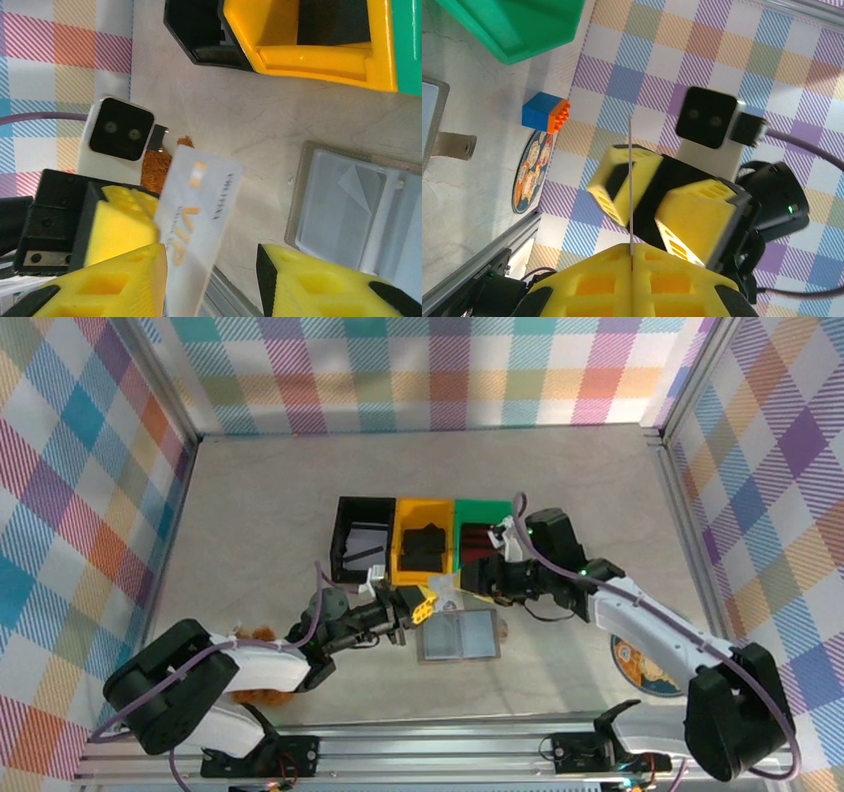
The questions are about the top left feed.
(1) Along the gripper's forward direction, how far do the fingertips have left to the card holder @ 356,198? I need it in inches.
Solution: 3.7 in
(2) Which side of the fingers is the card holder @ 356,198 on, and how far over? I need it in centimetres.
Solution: right 11.0 cm
